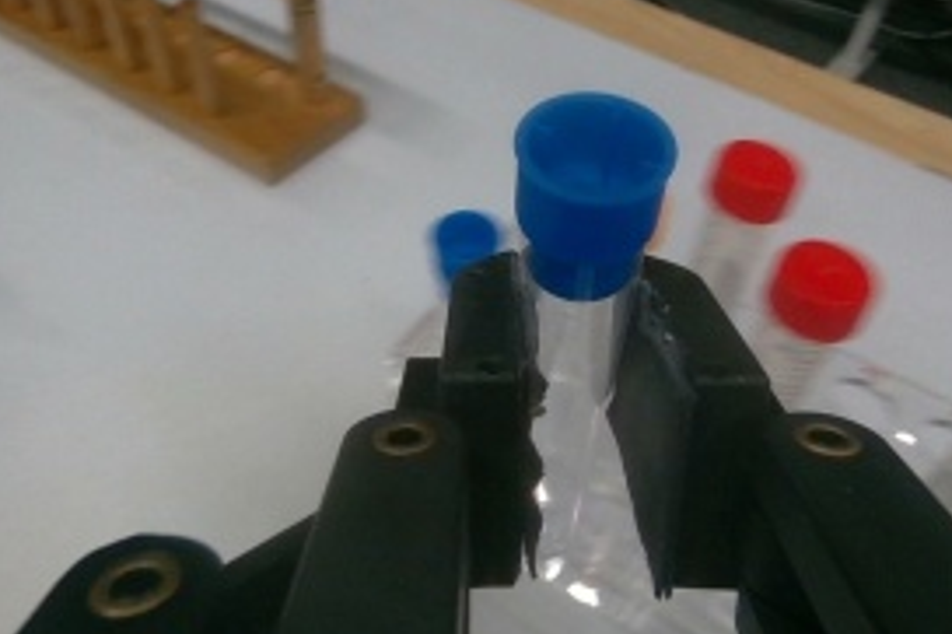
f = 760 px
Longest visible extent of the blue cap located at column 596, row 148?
1.9 cm
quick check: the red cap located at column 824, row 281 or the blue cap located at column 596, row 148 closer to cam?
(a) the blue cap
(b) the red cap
(a) the blue cap
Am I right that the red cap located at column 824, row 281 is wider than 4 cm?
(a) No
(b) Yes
(a) No
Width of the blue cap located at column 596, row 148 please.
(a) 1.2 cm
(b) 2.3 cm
(a) 1.2 cm
